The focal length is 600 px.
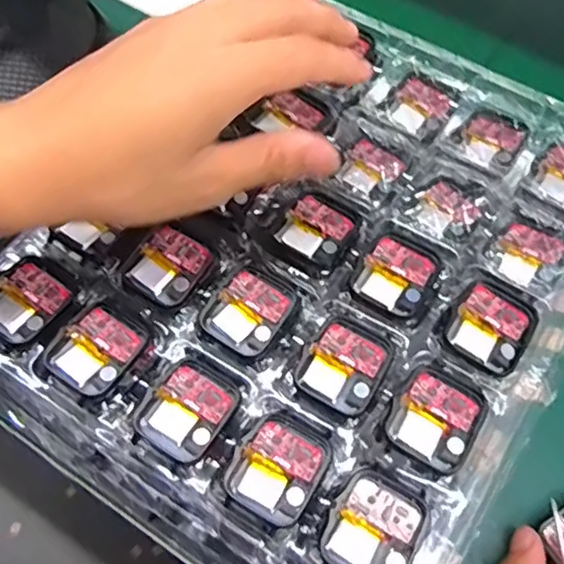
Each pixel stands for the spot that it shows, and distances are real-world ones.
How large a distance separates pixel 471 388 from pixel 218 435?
116mm

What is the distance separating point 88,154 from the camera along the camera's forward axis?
233 mm

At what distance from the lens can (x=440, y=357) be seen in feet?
0.923

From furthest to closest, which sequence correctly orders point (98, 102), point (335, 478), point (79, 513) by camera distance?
point (79, 513) > point (335, 478) > point (98, 102)

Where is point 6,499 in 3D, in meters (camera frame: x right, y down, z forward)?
(-0.458, 0.362, 0.996)

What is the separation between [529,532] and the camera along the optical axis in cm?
30.4

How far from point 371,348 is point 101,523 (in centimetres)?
84.7

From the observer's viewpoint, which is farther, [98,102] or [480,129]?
[480,129]

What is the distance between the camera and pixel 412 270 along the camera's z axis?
0.303 m

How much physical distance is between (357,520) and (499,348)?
0.104 metres

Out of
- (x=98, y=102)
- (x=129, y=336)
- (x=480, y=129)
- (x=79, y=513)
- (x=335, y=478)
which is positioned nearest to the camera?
(x=98, y=102)

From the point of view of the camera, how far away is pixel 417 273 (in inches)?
11.90

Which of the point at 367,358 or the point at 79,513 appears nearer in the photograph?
the point at 367,358

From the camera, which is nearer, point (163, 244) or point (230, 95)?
point (230, 95)

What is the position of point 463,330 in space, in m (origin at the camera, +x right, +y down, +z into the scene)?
(0.087, 0.023, 0.289)

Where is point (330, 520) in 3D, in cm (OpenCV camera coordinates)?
(2.0, 10.0, 25.1)

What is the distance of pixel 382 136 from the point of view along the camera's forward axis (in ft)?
1.149

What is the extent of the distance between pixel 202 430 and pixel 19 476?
34.92 inches

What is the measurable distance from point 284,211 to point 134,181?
0.307ft

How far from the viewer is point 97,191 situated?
9.50 inches

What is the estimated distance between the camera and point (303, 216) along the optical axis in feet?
1.030

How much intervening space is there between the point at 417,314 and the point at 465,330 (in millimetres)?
24

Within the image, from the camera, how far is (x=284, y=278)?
302mm
